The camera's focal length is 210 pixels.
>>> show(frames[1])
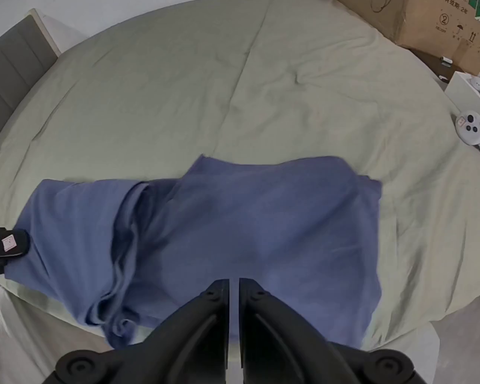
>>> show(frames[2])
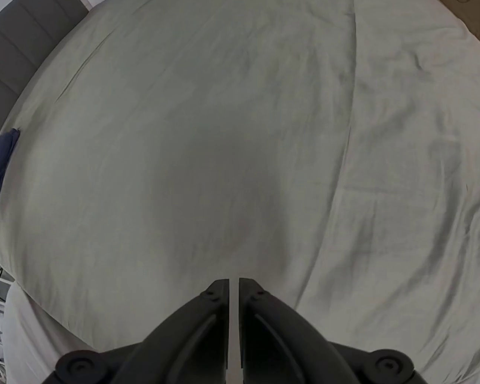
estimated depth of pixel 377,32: 20.0 cm
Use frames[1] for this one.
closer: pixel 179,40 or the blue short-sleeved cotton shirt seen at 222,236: The blue short-sleeved cotton shirt seen at 222,236
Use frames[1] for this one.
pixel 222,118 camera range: 27.7 cm
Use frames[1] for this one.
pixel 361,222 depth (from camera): 18.7 cm
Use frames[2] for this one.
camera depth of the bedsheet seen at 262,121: 18.0 cm
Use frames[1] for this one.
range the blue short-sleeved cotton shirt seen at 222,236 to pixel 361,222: 13.7 cm
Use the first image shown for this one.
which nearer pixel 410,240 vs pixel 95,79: Pixel 410,240
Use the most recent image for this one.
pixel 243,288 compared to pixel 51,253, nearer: Pixel 243,288
